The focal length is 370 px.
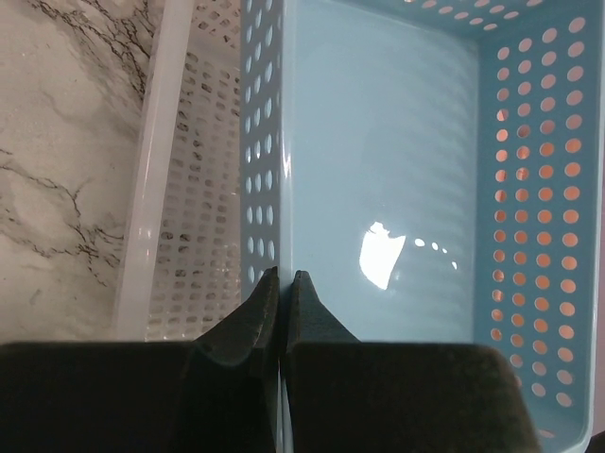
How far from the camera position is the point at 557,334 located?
240 mm

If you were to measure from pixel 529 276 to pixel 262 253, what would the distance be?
0.199m

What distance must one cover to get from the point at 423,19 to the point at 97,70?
0.224m

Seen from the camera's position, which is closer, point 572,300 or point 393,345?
point 393,345

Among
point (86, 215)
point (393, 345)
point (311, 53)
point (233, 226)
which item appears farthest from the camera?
point (233, 226)

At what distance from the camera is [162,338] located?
0.962 ft

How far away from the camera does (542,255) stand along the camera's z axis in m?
0.247

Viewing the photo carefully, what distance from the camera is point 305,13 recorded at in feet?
0.729

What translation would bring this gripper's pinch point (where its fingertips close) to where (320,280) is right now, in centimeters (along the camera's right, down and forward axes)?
(1.6, 1.2, 8.0)

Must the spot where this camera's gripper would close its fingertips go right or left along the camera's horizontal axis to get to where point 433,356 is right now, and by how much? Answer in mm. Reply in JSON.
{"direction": "right", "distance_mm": 18}

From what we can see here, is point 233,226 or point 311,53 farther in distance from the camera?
point 233,226

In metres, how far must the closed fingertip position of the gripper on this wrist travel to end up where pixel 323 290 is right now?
0.086

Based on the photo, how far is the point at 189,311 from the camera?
0.311 m

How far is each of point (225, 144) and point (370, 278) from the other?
177mm

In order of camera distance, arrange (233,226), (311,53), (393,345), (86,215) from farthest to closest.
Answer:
(233,226), (86,215), (311,53), (393,345)

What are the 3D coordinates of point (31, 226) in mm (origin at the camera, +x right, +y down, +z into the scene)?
(-167, -3, 224)

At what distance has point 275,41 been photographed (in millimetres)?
146

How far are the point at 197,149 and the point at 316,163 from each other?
12.9 centimetres

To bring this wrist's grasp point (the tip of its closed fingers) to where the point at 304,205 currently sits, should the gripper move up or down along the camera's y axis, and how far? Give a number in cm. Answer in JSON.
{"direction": "up", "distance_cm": 3.4}

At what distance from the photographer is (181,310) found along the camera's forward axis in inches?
11.99

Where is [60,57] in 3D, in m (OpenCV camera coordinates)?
(-0.154, -0.109, 0.229)

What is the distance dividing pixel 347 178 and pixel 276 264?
4.51 inches

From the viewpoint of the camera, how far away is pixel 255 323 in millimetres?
90

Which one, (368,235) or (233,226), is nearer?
(368,235)

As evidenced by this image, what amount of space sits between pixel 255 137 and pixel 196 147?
158 mm

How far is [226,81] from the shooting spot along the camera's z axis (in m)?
0.325

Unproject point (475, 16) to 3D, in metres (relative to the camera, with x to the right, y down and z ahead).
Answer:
(0.116, -0.147, 0.250)
